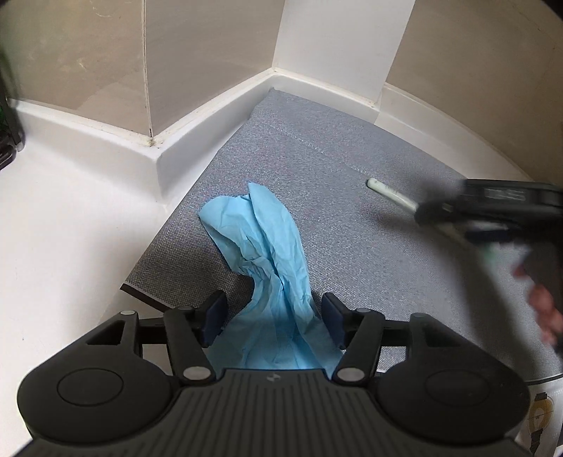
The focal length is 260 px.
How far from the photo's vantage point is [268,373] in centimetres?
6.1

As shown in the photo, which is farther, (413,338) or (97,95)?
(97,95)

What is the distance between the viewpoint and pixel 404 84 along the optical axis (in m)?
0.362

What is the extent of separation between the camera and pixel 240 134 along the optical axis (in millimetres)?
244

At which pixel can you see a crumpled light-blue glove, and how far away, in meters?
(266, 246), 0.159 meters

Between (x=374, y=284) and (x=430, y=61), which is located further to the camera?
(x=430, y=61)

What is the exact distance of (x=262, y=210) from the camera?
170 mm

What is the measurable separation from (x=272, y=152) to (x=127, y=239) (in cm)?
15.2

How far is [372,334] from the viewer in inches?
3.15

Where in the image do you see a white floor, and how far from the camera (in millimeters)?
(71, 227), 177 millimeters

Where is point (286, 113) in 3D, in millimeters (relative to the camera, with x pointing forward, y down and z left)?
(277, -138, -12)

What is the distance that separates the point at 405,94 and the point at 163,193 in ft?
1.373

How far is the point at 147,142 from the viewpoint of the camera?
171 millimetres

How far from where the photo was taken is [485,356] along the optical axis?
2.04 inches

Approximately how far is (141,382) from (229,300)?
0.102 meters

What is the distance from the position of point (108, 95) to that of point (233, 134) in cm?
13.8

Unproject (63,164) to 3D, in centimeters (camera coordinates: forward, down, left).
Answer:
(21.5, -7.8, 24.0)

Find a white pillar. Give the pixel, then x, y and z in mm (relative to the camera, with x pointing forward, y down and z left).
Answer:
[333, 53], at (262, -222, -71)

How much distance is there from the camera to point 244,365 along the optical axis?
0.400ft

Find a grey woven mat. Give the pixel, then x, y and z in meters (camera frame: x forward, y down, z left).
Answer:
(352, 157), at (0.260, -0.080, -0.081)

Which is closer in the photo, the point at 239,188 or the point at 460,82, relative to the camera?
the point at 239,188
